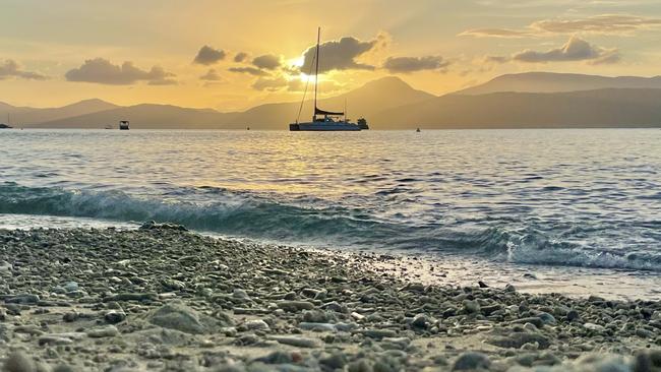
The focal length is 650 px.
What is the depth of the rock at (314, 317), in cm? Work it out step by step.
Endpoints: (302, 315), (330, 316)
True size ≈ 30.1 cm
Size in pixels = √((330 - 302)² + (316 - 315)²) = 28 px
Distance = focal length × true size / size in pixels = 650 × 30.1 / 28 = 698.8 cm
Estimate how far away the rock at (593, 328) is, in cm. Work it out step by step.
Endpoints: (583, 325), (604, 330)
True size ≈ 25.4 cm
Size in pixels = √((604 - 583)² + (330 - 325)²) = 22 px
Distance = focal length × true size / size in pixels = 650 × 25.4 / 22 = 750.5 cm
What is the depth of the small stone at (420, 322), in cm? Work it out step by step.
Endpoints: (411, 322), (432, 322)
True size ≈ 23.9 cm
Size in pixels = 432 - 411 = 21 px
Distance = focal length × true size / size in pixels = 650 × 23.9 / 21 = 739.8 cm
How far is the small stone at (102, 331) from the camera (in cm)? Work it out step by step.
Endpoints: (86, 333), (118, 330)
True size ≈ 29.9 cm
Size in pixels = √((118 - 86)² + (333 - 330)²) = 32 px
Distance = focal length × true size / size in pixels = 650 × 29.9 / 32 = 607.3 cm
